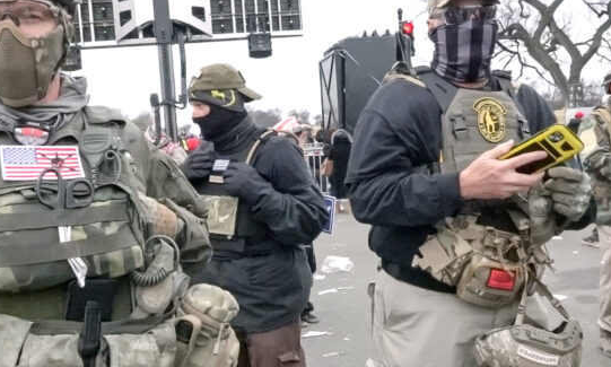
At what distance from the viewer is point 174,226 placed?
1.92 meters

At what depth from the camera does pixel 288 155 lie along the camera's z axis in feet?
10.9

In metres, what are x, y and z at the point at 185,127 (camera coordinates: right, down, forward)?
(-3.58, -1.69, 19.80)

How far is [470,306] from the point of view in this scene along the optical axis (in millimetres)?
2372

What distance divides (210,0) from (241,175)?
10079mm

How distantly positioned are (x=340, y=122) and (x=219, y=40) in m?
2.90

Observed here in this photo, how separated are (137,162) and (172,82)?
28.0 feet

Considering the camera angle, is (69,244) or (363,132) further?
(363,132)

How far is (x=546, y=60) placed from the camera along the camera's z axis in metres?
28.7

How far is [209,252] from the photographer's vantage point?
2.09 metres

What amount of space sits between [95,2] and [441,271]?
11.0 m

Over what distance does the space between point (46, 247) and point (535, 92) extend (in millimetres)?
1991

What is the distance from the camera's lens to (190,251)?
2025mm

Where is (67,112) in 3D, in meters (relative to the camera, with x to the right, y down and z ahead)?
(-0.66, -0.20, 1.81)

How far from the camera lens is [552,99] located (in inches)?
1619

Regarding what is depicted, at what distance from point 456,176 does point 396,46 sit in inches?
404

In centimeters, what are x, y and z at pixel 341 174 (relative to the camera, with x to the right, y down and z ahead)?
(63, -16, 1169)

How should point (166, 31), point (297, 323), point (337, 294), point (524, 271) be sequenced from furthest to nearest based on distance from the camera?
point (166, 31) > point (337, 294) > point (297, 323) > point (524, 271)

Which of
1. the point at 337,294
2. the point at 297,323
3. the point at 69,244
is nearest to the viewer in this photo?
the point at 69,244

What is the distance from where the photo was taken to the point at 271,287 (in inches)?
124

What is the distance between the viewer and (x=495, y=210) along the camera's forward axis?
2.42 metres

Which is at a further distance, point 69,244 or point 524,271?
point 524,271
